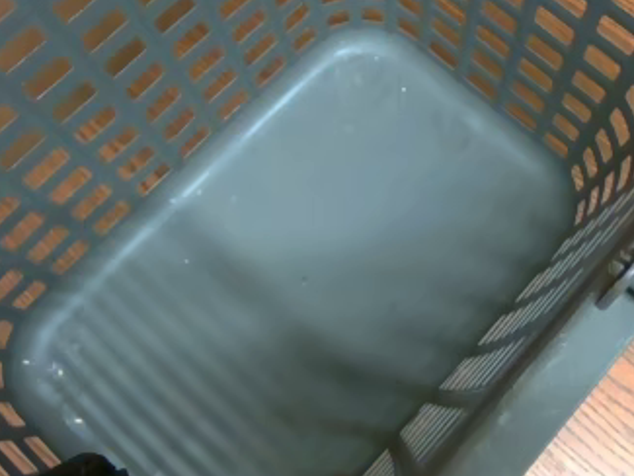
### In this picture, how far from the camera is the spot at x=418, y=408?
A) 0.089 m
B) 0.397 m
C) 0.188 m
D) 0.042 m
B

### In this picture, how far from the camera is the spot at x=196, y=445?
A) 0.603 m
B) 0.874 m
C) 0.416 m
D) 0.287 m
C

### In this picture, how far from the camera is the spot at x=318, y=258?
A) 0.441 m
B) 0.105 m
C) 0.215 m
A

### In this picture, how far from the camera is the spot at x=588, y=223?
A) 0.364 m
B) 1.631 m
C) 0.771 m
A

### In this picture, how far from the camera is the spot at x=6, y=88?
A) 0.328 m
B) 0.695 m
A

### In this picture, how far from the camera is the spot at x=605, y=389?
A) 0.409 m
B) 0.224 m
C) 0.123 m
A

